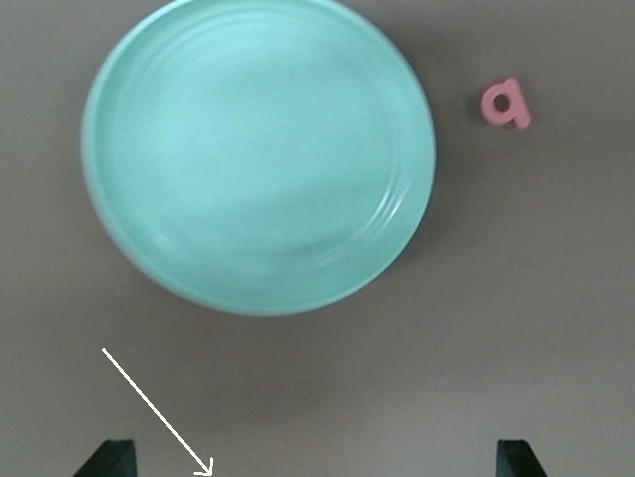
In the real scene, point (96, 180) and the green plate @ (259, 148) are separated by 93 mm, point to point.
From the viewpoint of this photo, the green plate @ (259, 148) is 364 mm away.
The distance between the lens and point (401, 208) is 368 mm.
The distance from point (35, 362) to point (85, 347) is 38 mm.
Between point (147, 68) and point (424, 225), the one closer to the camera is point (147, 68).
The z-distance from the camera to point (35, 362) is 436 mm.
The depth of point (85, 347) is 431 mm.
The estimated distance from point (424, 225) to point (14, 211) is 257 mm.
